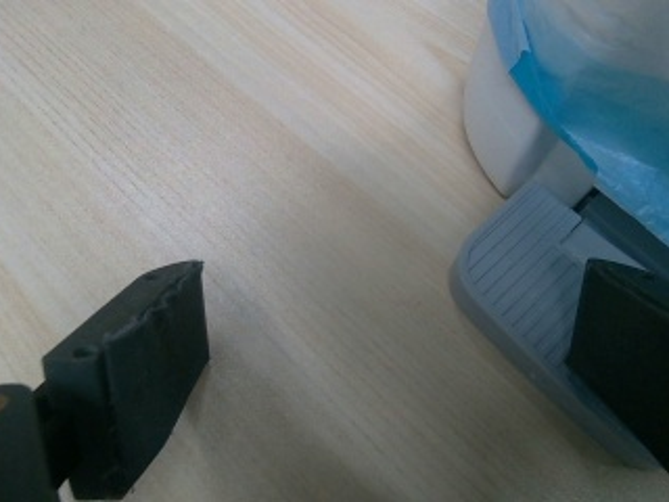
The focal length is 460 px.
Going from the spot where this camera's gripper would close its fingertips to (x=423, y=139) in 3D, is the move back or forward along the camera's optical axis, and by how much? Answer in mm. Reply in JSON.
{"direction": "forward", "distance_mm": 35}

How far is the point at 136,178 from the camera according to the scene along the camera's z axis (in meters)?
0.127

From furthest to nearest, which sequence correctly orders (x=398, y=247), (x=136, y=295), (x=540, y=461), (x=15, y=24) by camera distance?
(x=15, y=24)
(x=398, y=247)
(x=540, y=461)
(x=136, y=295)

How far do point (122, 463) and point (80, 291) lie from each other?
0.059 metres

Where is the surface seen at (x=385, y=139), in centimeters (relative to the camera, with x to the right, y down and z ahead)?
(1.6, -3.6, 14.5)

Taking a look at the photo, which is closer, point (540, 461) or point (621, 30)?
point (621, 30)

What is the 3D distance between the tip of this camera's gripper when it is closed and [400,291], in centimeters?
1.0

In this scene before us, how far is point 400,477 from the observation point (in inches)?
3.85

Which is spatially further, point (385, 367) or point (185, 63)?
point (185, 63)

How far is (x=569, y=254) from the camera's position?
0.371 ft

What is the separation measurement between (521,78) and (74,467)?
11.2 centimetres

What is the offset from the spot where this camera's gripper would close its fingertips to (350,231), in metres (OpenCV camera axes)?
(-0.007, -0.012, 0.015)

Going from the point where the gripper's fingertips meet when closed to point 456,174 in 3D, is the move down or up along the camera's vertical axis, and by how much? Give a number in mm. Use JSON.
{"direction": "up", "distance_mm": 30}

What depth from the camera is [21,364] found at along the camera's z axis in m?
0.100

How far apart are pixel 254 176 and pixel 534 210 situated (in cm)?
7.7

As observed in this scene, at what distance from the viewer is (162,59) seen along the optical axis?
5.93 inches

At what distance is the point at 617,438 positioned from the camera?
9.5 centimetres

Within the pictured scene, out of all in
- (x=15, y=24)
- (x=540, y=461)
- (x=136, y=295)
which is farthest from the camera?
(x=15, y=24)

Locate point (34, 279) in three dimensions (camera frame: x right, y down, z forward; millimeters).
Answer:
(-72, 7, 110)

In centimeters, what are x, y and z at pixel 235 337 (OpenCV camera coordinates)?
(-2.3, 2.1, 10.9)

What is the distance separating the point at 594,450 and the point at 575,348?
0.110 feet

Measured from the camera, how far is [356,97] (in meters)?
0.153

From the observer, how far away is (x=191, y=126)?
0.138 meters

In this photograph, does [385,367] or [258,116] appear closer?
[385,367]

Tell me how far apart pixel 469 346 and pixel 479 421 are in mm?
18

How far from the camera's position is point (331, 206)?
13.0 centimetres

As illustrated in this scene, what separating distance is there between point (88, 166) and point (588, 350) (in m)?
0.131
